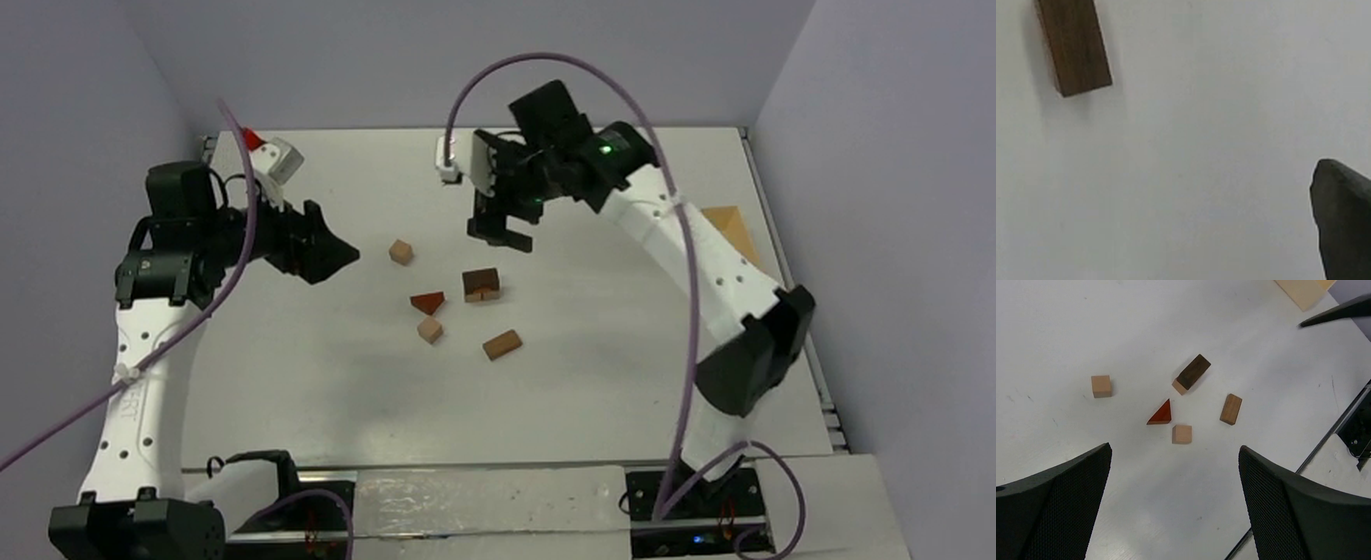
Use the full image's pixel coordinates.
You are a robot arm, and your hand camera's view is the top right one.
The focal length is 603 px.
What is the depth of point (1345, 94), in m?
0.456
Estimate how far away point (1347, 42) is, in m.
0.449
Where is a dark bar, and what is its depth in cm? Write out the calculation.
Pixel: (1073, 39)
Edges: (1047, 45), (1101, 32)
Apparent span = √((1101 - 1047)² + (45 - 32)²) = 56 px
Real span ≈ 3.0 cm
Distance from the camera = focal length × real span / apparent span = 603 × 3.0 / 56 = 32.3 cm
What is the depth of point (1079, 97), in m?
0.398
